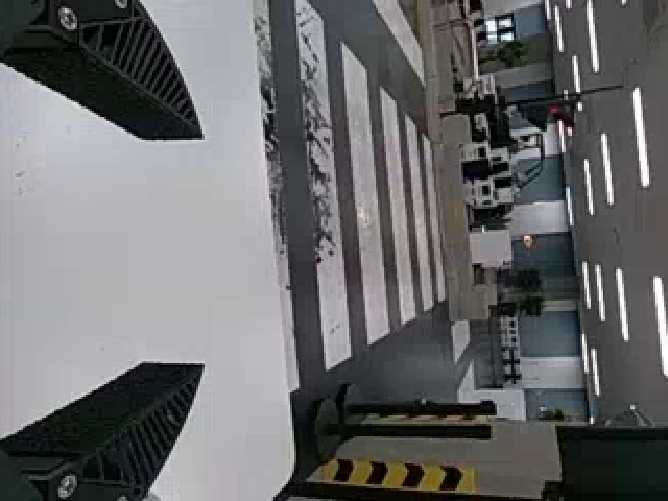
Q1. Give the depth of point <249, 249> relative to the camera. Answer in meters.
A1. 0.667 m.

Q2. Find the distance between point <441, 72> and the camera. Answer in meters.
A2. 7.470 m.

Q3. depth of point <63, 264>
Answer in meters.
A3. 0.407 m.

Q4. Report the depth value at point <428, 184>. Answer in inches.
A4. 235.2 in.

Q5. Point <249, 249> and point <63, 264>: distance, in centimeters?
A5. 28.4 cm.

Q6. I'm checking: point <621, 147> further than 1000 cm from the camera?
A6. No.

